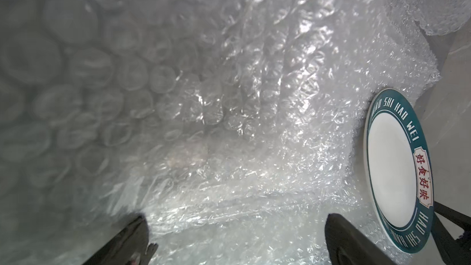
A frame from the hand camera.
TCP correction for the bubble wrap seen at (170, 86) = left by 2.8 cm, then up by 6.5 cm
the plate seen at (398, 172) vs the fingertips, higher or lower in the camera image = higher
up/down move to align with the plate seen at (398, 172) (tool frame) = down by 8.6 cm
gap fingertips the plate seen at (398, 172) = 27.4 cm
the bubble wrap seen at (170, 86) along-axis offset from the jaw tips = 1.5 cm
